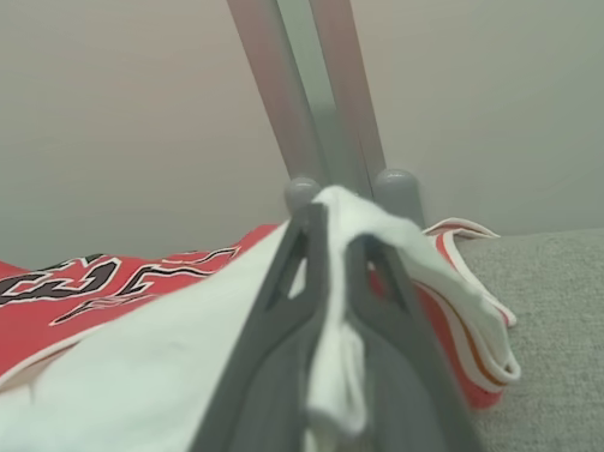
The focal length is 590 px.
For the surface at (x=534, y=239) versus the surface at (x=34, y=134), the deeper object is the surface at (x=34, y=134).
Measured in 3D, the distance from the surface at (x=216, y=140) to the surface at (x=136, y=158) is 8.8 cm.
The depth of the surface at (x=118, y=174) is 59.6 cm.
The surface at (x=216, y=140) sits 55.1 cm from the camera.
